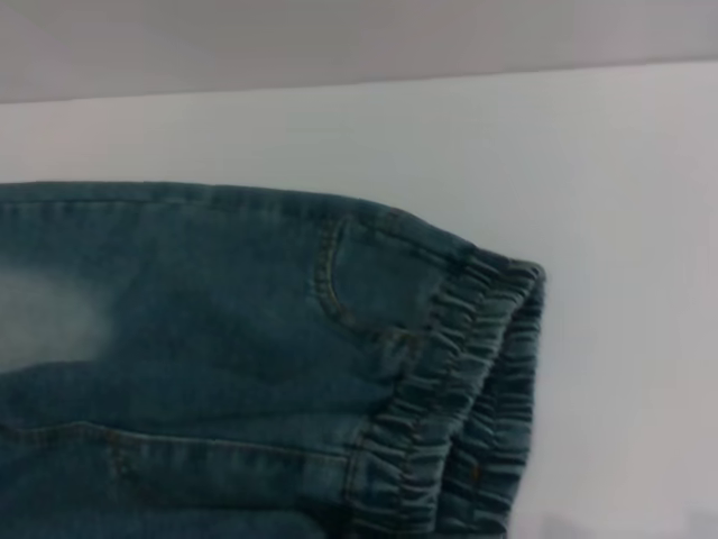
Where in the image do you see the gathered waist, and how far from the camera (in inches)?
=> (471, 383), 13.0 inches
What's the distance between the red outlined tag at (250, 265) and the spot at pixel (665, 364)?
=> Red outlined tag not visible
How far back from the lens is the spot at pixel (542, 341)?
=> Around 13.9 inches
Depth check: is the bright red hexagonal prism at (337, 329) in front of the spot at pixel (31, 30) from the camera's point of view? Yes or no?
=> Not in the image
